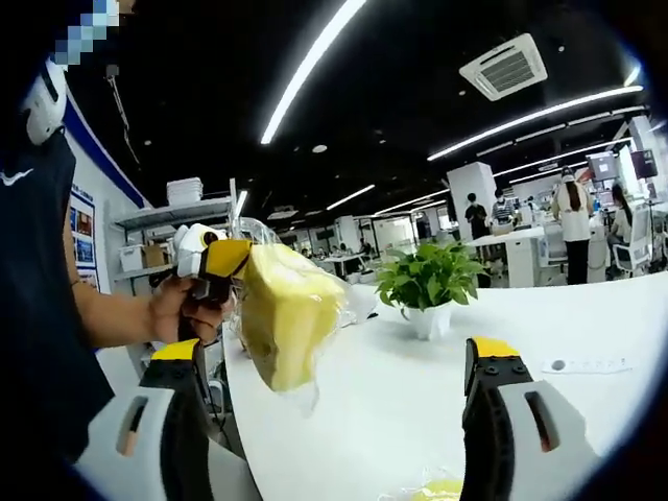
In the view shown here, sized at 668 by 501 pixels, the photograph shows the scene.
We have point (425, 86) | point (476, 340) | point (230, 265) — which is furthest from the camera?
point (425, 86)

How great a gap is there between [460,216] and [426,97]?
3.648m

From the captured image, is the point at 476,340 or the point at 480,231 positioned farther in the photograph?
the point at 480,231

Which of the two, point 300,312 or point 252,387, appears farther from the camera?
point 252,387

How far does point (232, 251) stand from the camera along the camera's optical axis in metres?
0.161

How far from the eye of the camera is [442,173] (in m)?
5.270

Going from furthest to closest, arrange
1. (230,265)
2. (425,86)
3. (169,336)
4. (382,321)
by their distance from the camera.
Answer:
(425,86) → (382,321) → (169,336) → (230,265)

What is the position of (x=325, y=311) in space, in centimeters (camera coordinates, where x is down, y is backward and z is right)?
(3.5, -11.4, -0.6)

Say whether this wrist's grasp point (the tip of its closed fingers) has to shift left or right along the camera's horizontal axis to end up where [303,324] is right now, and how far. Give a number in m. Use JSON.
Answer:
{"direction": "left", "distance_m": 0.029}

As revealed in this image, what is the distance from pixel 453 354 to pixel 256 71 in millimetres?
2430

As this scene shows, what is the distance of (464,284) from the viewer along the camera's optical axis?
59.9 centimetres

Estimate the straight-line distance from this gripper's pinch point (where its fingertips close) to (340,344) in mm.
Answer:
724

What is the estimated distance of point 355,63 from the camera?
1574 millimetres

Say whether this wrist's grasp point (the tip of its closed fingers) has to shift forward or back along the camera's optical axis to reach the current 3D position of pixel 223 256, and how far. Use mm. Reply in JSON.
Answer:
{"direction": "forward", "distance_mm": 35}

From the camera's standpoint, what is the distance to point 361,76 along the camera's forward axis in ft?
5.861

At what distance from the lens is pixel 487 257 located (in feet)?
10.382

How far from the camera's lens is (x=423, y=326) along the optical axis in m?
0.639

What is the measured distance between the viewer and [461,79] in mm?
1695

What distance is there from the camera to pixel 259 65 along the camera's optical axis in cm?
140.3

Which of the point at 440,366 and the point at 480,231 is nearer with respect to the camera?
the point at 440,366

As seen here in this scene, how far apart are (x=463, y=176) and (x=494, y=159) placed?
115.8 cm

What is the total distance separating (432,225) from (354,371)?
5.617m

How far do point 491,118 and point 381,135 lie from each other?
1947mm

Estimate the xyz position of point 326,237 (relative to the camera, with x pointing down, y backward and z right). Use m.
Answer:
(-0.251, -6.123, -0.273)

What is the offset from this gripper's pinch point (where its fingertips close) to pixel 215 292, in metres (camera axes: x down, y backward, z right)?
(-0.007, -0.075, -0.137)

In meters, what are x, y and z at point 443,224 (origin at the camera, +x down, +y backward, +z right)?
(-0.578, -5.404, 2.875)

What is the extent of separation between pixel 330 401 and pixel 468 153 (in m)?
5.544
